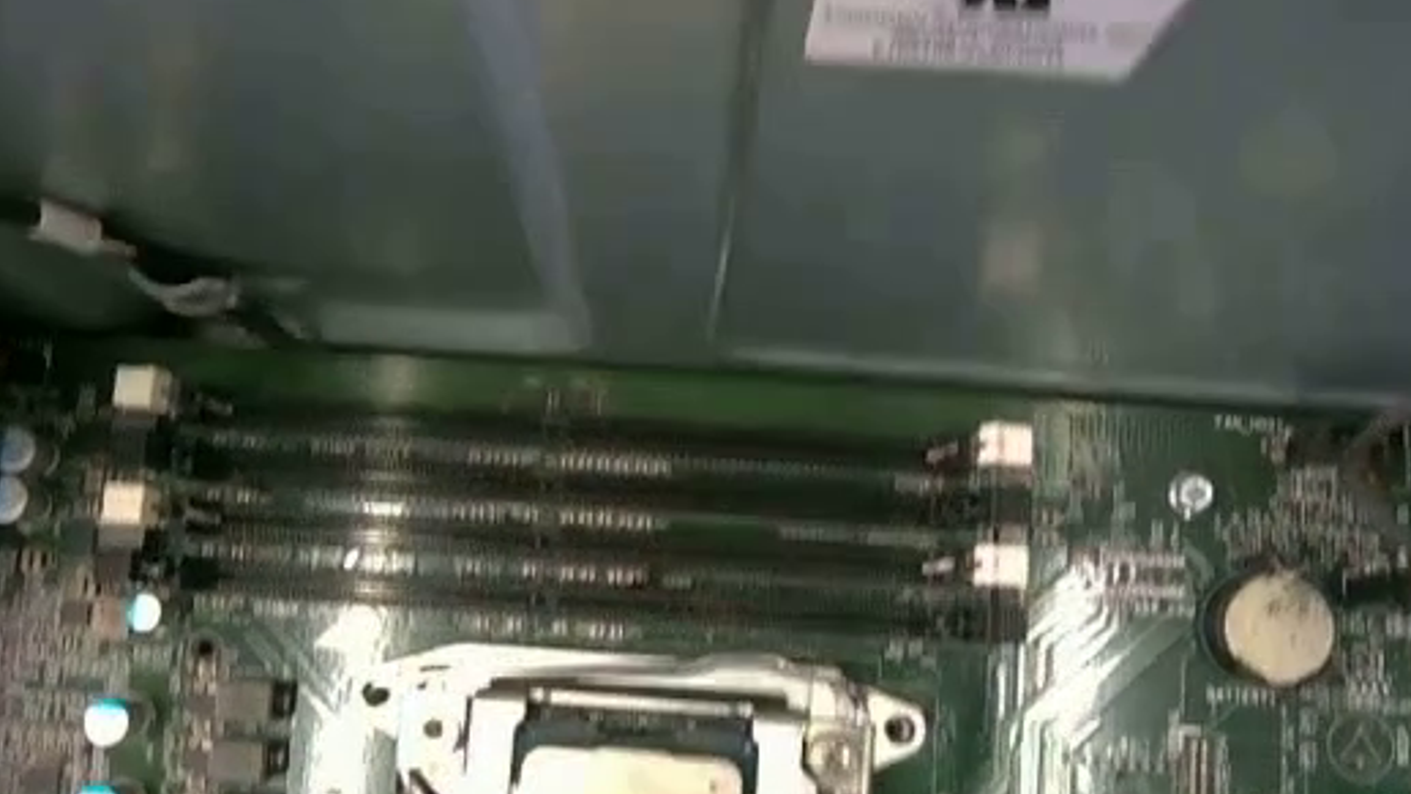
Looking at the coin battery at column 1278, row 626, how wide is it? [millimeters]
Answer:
23 millimeters.
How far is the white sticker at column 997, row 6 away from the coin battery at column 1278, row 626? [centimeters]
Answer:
14.2 centimeters.
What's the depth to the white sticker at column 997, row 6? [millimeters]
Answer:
90 millimeters.
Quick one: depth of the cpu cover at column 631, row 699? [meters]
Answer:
0.191 meters.
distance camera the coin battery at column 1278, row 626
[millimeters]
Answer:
191 millimeters.
